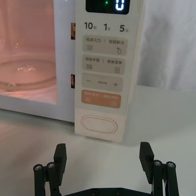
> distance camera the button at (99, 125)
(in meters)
0.294 m
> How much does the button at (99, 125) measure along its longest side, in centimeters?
5.7 cm
